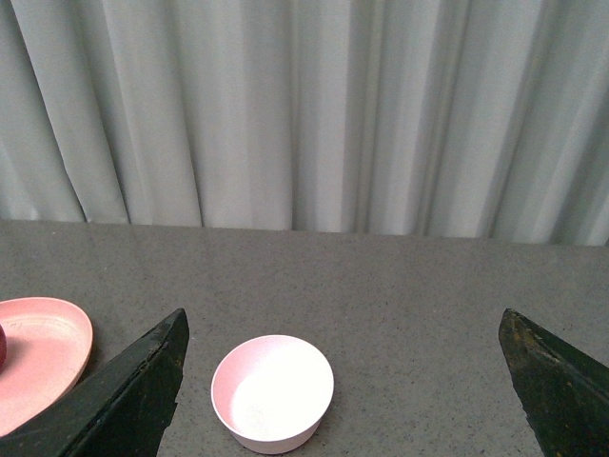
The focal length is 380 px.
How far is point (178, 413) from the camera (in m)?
0.399
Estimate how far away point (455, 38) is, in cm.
57.5
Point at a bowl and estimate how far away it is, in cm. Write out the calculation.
Position in the image: (273, 390)
Endpoints: (232, 349), (314, 432)
Apparent size = √((314 − 232)² + (432 − 349)²) = 117 px
Physical size ≈ 12.4 cm
Distance from the camera = focal length × physical size / apparent size = 380 × 12.4 / 117 = 40.3 cm
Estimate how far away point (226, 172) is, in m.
0.676
